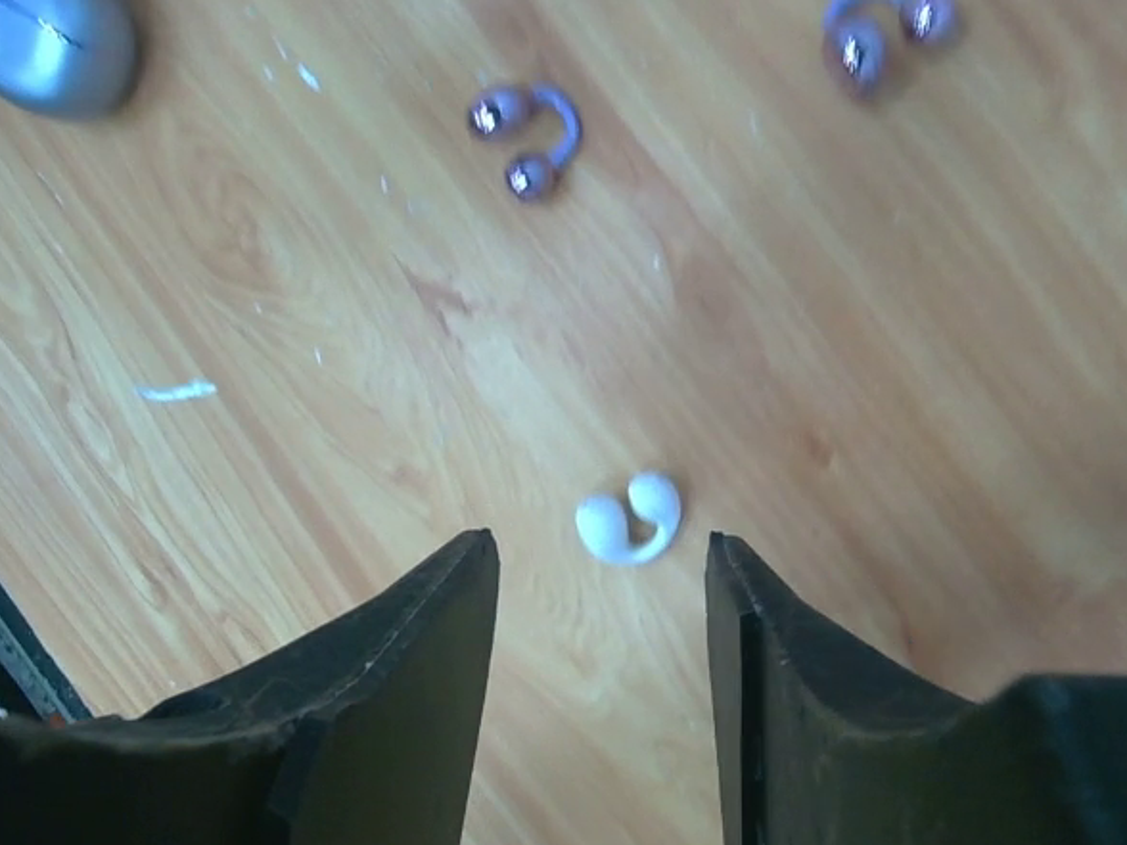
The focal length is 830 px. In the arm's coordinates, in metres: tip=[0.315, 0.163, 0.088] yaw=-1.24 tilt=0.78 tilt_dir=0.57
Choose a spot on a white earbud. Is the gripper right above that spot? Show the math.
White earbud: at (652, 493)
Going straight down, the gripper lands at: (665, 491)
Offset right in the picture ≈ -0.003 m
Offset up in the picture ≈ -0.001 m
Picture right, in the arm's axes = (cos(yaw), sin(yaw)) = (cos(-1.24), sin(-1.24)) = (0.325, -0.946)
Picture up, in the arm's axes = (-sin(yaw), cos(yaw)) = (0.946, 0.325)
Move = offset right * picture right + offset up * picture up = -0.003 * (0.325, -0.946) + (-0.001) * (0.946, 0.325) = (-0.002, 0.003) m
Target = tip + move = (0.315, 0.163) + (-0.002, 0.003) = (0.313, 0.166) m
Length of the move = sqrt((-0.002)^2 + 0.003^2) = 0.004 m
Lined up (within 0.02 m)? 0.004 < 0.02, so yes
